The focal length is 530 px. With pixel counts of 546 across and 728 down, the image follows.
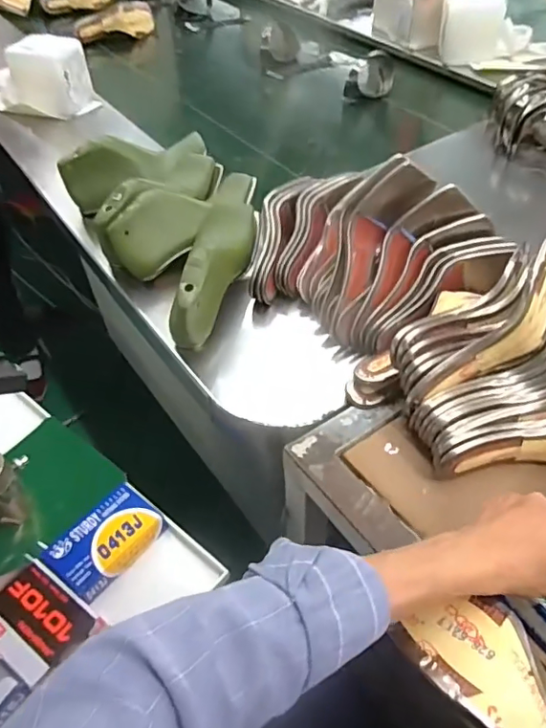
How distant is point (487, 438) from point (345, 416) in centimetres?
15.3

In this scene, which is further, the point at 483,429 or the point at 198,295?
the point at 198,295

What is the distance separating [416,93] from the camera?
1.286 meters

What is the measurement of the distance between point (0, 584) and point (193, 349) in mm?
339

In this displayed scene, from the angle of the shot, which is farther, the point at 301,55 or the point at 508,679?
the point at 301,55

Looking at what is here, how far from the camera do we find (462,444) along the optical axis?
499mm

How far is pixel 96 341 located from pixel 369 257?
4.189ft

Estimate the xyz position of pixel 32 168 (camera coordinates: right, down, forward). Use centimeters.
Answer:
(-49.6, -39.6, 115.3)

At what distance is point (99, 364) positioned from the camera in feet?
5.510

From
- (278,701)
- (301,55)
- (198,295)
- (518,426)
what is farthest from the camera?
(301,55)

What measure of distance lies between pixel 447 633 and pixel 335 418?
0.899 feet

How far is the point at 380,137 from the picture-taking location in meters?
1.324

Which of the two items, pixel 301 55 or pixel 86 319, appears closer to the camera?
pixel 301 55

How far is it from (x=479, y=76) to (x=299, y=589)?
4.236 ft

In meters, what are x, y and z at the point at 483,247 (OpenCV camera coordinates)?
(0.257, -0.138, 0.661)

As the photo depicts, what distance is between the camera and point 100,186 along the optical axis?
889mm

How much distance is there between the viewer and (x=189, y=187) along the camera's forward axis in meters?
0.856

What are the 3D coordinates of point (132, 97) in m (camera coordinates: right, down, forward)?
(-0.418, -0.785, 1.683)

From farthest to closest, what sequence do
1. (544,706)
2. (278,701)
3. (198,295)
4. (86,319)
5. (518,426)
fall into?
(86,319), (198,295), (518,426), (544,706), (278,701)

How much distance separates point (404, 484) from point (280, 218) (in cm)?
40.9

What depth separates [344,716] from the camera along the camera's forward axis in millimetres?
545

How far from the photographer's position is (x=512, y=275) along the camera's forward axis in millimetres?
578

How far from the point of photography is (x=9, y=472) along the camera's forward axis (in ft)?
1.834
